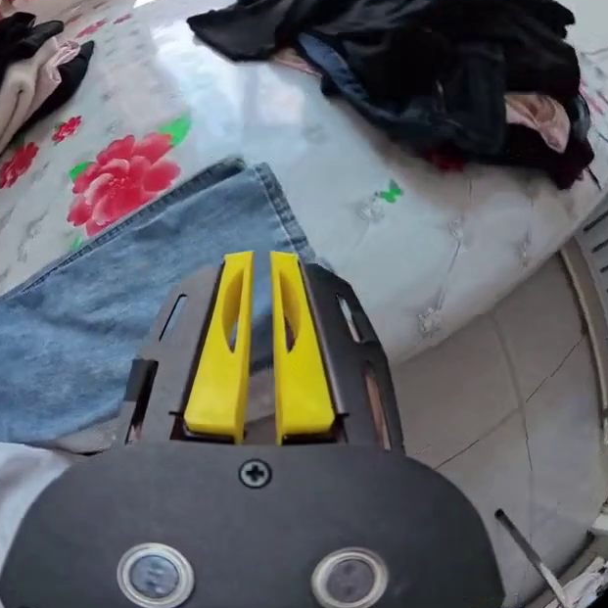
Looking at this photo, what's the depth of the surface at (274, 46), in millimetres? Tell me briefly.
It's roughly 366 millimeters from the lens.
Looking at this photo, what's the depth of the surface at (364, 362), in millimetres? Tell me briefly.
It's roughly 81 millimeters from the lens.
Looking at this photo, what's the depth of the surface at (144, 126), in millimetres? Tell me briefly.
It's roughly 345 millimeters from the lens.
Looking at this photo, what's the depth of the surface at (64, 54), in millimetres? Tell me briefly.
It's roughly 307 millimeters from the lens.
